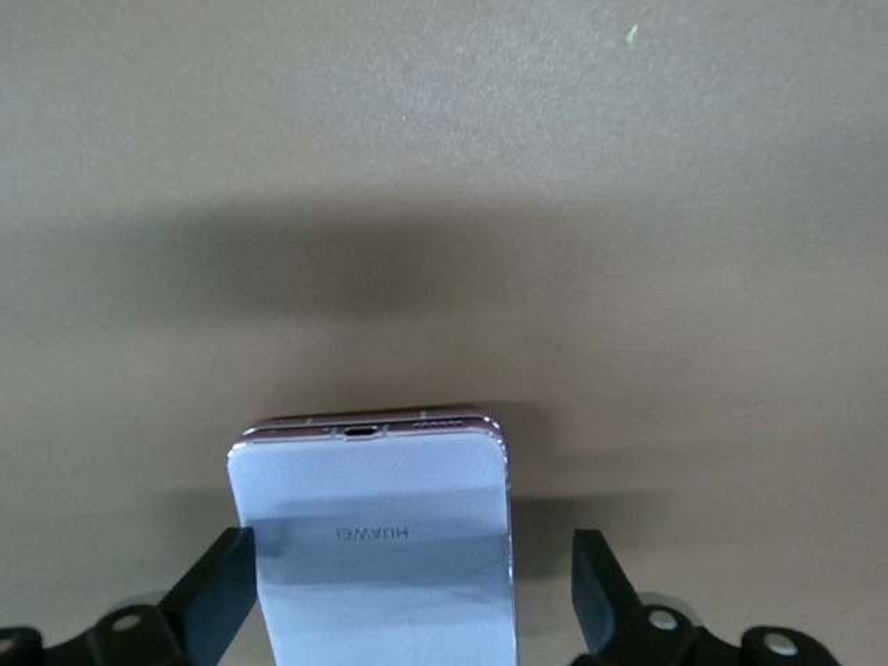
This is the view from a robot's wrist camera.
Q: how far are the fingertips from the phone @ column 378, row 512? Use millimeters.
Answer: 25 mm
